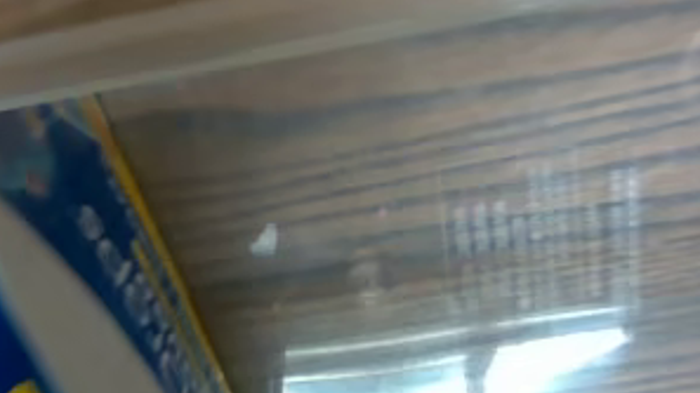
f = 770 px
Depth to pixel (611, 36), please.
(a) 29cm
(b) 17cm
(b)
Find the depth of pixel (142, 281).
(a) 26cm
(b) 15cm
(b)
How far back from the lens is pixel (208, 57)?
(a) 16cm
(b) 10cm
(a)
